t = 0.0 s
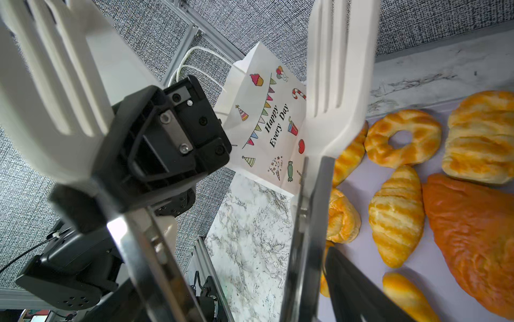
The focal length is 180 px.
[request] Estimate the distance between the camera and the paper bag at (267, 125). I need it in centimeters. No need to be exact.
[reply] ~34 centimeters
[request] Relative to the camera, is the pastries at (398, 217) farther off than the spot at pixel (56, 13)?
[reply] Yes
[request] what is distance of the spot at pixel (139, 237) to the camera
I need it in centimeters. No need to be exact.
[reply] ~7 centimeters
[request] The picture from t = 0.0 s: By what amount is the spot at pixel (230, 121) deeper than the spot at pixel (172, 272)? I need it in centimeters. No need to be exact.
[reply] ~23 centimeters
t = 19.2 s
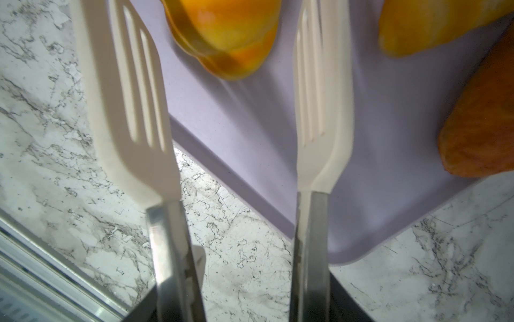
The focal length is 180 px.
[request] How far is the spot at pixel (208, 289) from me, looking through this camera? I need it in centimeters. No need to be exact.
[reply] ~20 centimeters
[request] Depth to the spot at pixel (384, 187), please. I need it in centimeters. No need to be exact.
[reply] ~15 centimeters
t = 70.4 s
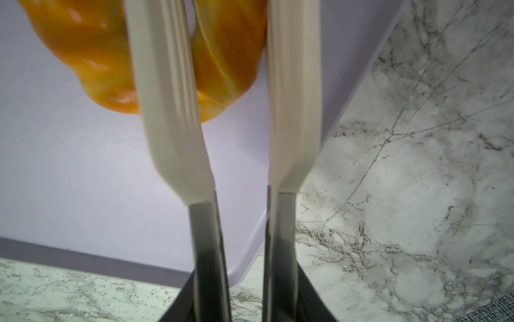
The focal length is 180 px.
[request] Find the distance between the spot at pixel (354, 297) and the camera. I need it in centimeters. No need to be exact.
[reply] ~23 centimeters
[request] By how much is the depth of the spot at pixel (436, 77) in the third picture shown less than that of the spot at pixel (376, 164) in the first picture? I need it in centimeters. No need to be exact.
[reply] 22 centimeters
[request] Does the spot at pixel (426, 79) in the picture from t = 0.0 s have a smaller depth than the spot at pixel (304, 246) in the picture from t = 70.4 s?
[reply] No
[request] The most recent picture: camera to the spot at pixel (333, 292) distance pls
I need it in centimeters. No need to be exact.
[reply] ~22 centimeters
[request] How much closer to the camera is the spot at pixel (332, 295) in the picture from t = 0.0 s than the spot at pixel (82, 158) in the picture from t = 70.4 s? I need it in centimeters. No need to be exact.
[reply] 4 centimeters
